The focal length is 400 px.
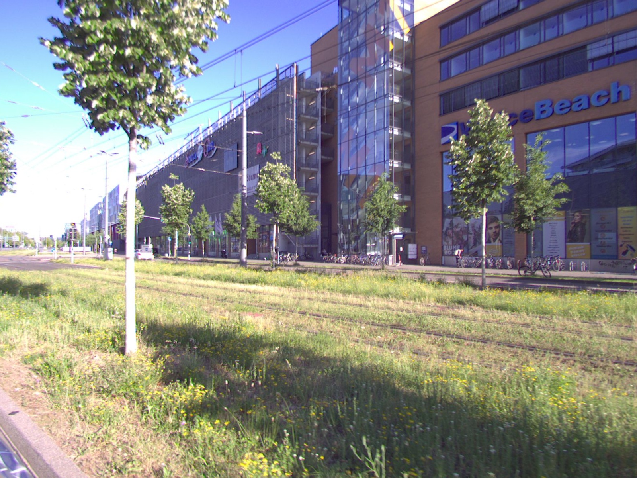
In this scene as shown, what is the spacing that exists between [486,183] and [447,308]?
5182 millimetres

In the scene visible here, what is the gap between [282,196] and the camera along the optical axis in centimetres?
2172

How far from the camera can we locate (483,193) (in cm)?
1363

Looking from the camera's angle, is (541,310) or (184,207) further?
(184,207)

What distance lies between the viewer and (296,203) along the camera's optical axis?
21.5 meters

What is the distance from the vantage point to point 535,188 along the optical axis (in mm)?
22658

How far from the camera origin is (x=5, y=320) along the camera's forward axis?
655cm

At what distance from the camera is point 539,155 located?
74.6 feet

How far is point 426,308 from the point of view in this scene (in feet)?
34.5

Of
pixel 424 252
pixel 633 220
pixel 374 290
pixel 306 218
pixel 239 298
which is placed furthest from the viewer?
pixel 424 252

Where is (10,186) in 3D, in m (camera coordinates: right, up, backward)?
(-10.17, 1.69, -12.67)

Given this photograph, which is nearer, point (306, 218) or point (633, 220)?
point (633, 220)

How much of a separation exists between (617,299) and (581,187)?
22503mm

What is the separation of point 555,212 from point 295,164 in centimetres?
3068

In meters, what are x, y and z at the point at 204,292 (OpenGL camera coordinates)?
(-4.13, -1.90, -14.15)

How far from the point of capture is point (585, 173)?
95.2ft

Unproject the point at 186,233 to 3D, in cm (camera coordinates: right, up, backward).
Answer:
(-2098, 86, -6228)

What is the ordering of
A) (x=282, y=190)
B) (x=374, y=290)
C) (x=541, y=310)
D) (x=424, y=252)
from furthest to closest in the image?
1. (x=424, y=252)
2. (x=282, y=190)
3. (x=374, y=290)
4. (x=541, y=310)

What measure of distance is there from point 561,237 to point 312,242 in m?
27.5

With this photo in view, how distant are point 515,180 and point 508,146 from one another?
1480 millimetres

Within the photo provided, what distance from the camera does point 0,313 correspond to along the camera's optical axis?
25.0 ft

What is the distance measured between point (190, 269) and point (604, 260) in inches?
1101

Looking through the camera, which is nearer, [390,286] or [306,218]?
[390,286]
